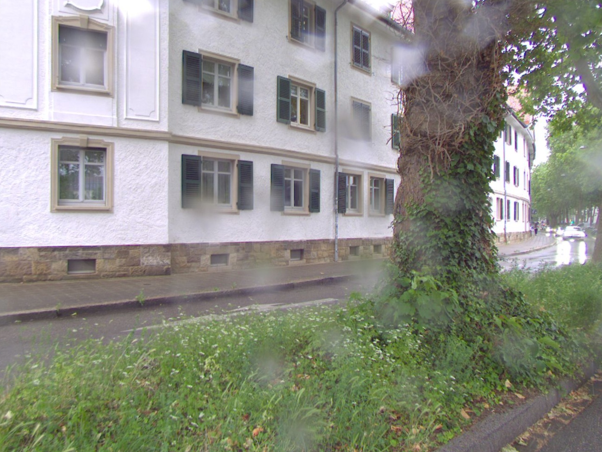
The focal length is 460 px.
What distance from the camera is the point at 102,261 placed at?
11563 millimetres

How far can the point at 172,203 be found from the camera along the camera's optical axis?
12.9m

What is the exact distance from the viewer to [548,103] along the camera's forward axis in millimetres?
20118

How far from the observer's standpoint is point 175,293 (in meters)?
9.63

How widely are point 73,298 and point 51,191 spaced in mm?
3596

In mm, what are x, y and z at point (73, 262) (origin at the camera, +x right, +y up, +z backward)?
(-5879, -922, -11372)

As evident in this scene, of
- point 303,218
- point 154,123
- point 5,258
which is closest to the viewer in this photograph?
point 5,258

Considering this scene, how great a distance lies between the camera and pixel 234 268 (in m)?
14.1

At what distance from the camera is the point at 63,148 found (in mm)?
11624

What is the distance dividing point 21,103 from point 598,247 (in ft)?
46.3

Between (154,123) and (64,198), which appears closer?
(64,198)

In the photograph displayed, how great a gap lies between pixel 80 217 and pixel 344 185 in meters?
10.1

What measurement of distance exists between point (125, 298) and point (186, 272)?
3833mm

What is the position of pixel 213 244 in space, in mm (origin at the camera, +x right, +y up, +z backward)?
(-2654, -535, -13668)

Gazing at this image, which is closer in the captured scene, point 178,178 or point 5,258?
point 5,258

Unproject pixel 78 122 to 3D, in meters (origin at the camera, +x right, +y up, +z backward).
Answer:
(-5.69, 2.53, -11.21)

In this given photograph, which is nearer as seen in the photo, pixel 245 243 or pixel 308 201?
pixel 245 243

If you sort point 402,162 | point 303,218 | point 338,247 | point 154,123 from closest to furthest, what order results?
point 402,162 → point 154,123 → point 303,218 → point 338,247

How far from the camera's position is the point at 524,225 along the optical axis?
143ft

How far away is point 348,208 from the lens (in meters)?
18.9

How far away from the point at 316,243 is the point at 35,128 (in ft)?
32.6

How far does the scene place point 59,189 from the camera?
11.4 metres

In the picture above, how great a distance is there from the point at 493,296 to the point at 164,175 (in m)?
8.62
